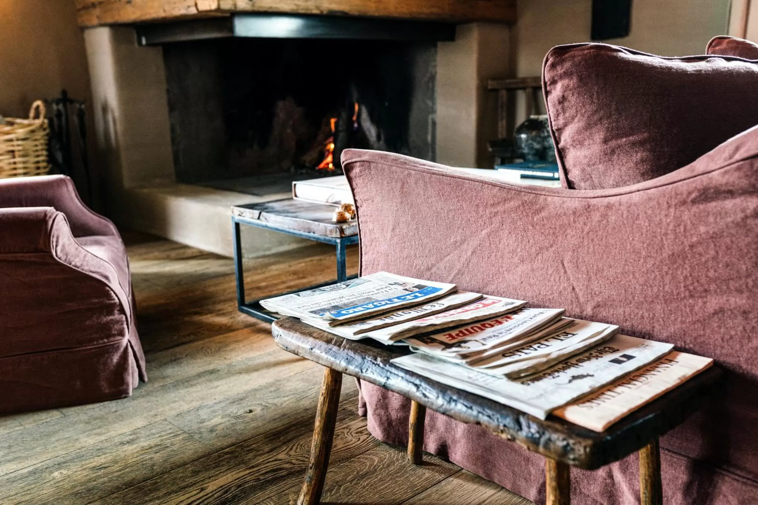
If I'm looking through this camera, how far away is the blue book seen at (x=532, y=170)? A rough figure will do. Say it as you would aloud.
three hundred thirty-nine centimetres
Tell me the distance from the viewpoint to the point at (x=456, y=99). A rough figure will do. Say it as you would aloud.
four hundred forty-nine centimetres
Going by depth from the camera, is the point at (x=565, y=232) the nearer one relative to the point at (x=260, y=54)?
yes
How much distance lies between the point at (x=456, y=99) and the blue book seen at (x=532, y=170), point to point? A rough figure will do. Say it as you would aloud.
one hundred nineteen centimetres
Find the depth of the point at (x=151, y=215). A rough figure will do. Say it as you would aloud.
four hundred thirty-three centimetres
